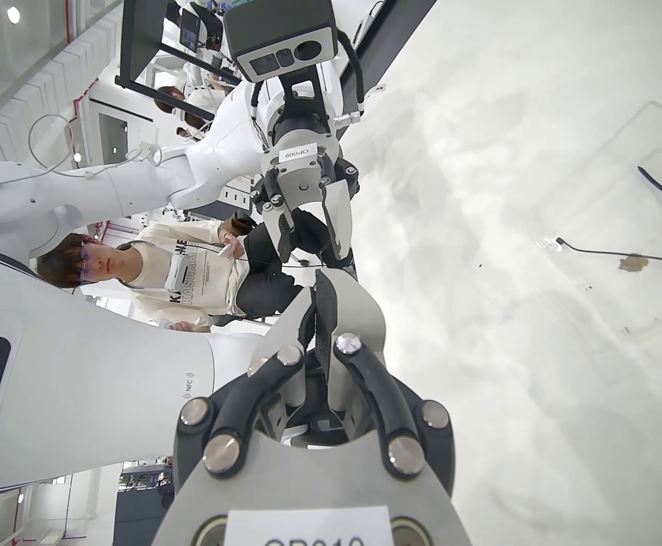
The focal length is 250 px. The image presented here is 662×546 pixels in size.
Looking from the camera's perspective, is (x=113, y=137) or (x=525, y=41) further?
(x=113, y=137)

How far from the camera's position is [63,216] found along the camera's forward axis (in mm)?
366

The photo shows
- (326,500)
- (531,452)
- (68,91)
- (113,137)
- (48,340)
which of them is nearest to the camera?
(326,500)

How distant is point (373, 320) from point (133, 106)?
3.991 m

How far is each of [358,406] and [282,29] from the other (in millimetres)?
193

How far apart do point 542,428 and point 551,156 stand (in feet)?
0.660

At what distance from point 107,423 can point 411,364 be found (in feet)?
1.235

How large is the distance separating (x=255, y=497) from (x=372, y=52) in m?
1.031

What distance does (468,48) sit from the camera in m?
0.252

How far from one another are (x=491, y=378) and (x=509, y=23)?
13.30 inches

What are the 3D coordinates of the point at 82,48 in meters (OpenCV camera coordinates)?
(-2.626, -2.477, 2.339)

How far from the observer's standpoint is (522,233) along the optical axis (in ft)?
0.631

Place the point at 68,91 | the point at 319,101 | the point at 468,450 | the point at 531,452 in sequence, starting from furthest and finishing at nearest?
the point at 68,91 → the point at 319,101 → the point at 468,450 → the point at 531,452

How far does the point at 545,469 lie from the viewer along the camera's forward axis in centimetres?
15.5

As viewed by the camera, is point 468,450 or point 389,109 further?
point 389,109

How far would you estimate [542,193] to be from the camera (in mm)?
183

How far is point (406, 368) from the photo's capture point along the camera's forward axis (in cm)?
26.7

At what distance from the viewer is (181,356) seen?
1.255ft

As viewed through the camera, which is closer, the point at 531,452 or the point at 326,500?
the point at 326,500

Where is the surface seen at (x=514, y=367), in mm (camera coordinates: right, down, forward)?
(145, 71, 184)

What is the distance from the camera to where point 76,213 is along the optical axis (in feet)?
1.213

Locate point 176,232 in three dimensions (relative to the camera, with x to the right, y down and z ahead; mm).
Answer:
(-509, -141, 851)

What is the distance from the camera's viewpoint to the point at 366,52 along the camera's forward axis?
0.770 metres
